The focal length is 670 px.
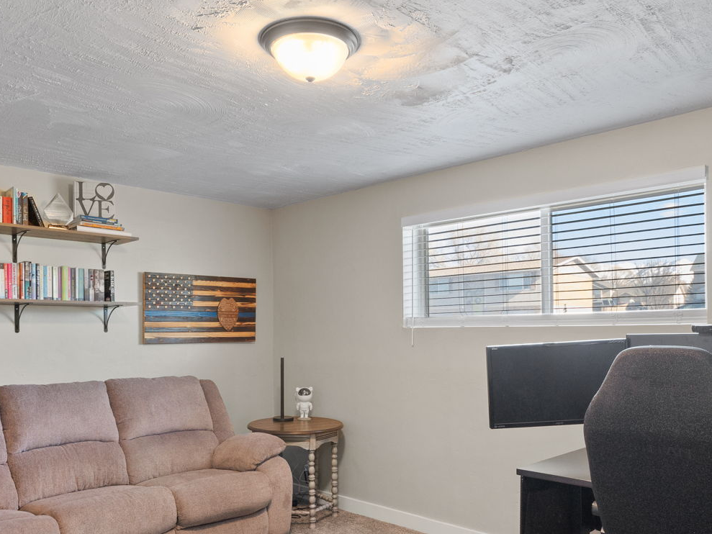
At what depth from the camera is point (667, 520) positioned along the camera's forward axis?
1.82 meters

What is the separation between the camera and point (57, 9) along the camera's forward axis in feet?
7.05

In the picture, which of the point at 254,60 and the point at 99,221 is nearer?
the point at 254,60

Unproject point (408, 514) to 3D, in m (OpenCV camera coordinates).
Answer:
(0.34, 1.62, 4.20)

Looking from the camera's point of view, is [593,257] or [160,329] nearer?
[593,257]

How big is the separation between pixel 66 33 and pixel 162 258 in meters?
2.47

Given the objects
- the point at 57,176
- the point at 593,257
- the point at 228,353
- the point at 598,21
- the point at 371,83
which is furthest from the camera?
the point at 228,353

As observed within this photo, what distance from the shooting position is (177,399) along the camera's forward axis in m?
4.21

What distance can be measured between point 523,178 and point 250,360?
2484 millimetres

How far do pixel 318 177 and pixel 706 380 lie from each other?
2963 millimetres

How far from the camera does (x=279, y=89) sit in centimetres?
282

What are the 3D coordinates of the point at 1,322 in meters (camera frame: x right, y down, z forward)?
(-2.06, 0.33, 3.88)

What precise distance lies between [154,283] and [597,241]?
2.84 metres

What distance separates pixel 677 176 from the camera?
125 inches

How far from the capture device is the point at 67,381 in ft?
13.4

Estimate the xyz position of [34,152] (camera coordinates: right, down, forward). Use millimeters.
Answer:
(-1739, -604, 3713)

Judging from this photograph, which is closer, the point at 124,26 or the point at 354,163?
the point at 124,26

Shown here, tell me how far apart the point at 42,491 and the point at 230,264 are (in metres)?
2.15

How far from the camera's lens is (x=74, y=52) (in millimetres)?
2450

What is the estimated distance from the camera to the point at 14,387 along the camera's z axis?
3.67 meters

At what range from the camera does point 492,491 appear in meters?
3.74

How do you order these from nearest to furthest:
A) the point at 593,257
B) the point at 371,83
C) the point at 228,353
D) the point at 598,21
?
the point at 598,21 < the point at 371,83 < the point at 593,257 < the point at 228,353

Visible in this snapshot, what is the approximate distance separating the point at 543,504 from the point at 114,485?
7.65 feet
